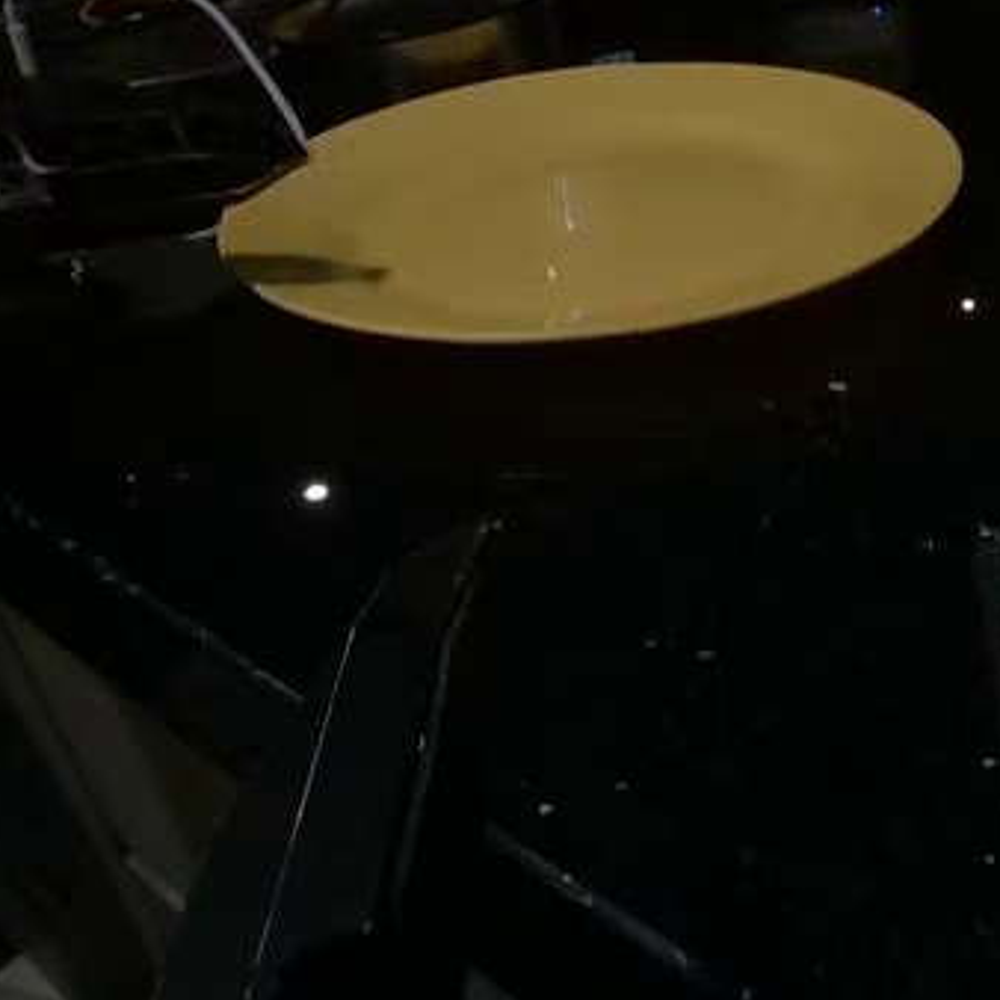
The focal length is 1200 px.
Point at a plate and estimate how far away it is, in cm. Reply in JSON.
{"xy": [536, 176], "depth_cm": 38.7}
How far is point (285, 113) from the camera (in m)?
0.41
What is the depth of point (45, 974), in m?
0.86
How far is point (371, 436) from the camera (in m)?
0.27
